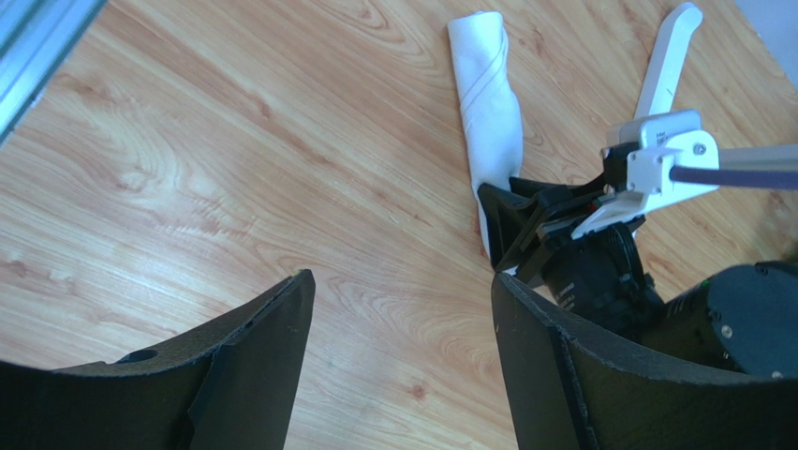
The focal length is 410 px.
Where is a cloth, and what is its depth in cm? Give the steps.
Position in the image: (478, 35)
Endpoints: (466, 137), (521, 128)
Apparent size = √((521 − 466)² + (137 − 128)²) = 56 px
Actual size ≈ 4.7 cm
Depth = focal length × actual size / apparent size = 410 × 4.7 / 56 = 34.4 cm
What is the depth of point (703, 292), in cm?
17.5
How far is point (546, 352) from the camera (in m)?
0.093
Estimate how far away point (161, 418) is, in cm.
5.7
